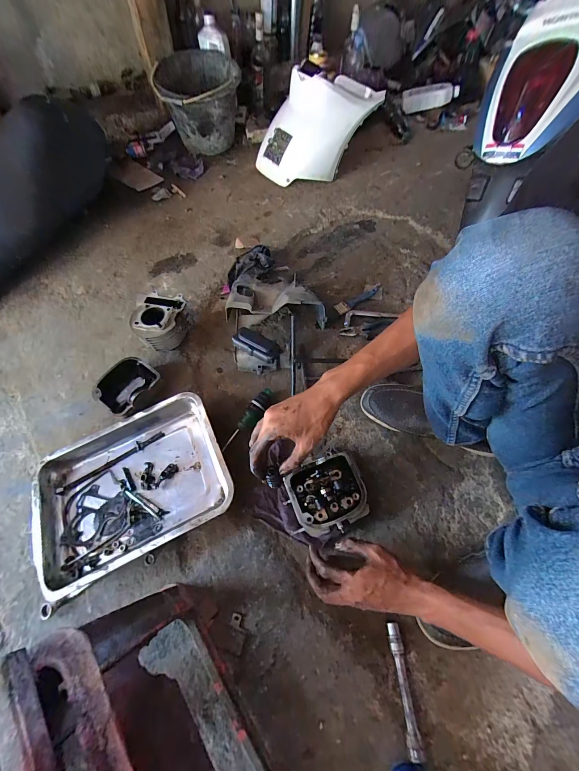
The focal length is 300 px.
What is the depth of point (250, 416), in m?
0.64
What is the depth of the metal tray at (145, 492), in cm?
58.9
